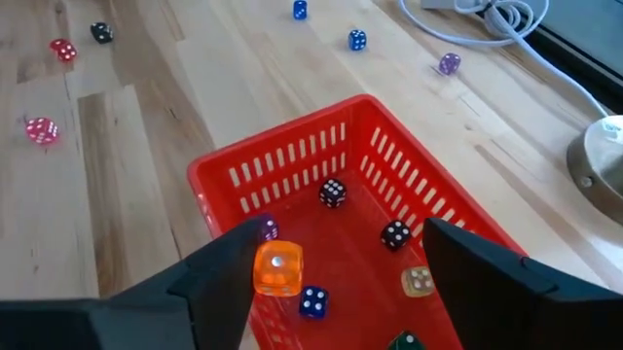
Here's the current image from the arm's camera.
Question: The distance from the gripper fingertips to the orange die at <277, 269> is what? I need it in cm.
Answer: 2.9 centimeters

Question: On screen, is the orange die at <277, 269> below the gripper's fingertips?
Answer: yes

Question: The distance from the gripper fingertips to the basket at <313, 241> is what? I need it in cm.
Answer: 8.7 centimeters

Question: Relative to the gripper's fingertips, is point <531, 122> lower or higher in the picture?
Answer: higher

